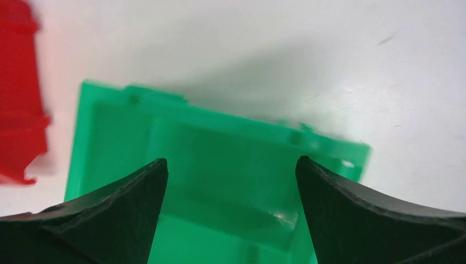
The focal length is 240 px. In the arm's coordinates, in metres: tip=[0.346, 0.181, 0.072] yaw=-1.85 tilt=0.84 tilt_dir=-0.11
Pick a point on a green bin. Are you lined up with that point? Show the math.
Green bin: pixel (220, 165)
Going straight down, the gripper lands at: (243, 150)
Error right in the image ≈ -0.021 m
Error up in the image ≈ -0.013 m
Image right, in the arm's axes = (cos(yaw), sin(yaw)) = (cos(-1.85), sin(-1.85)) = (-0.276, -0.961)
Image up, in the arm's axes = (-sin(yaw), cos(yaw)) = (0.961, -0.276)
Move = error right · image right + error up · image up = -0.021 · (-0.276, -0.961) + (-0.013) · (0.961, -0.276) = (-0.007, 0.024) m
Target = tip + move = (0.346, 0.181) + (-0.007, 0.024) = (0.339, 0.205) m
Length of the move = √((-0.007)² + 0.024²) = 0.025 m
Lined up (within 0.02 m)? 0.025 ≥ 0.02, so no
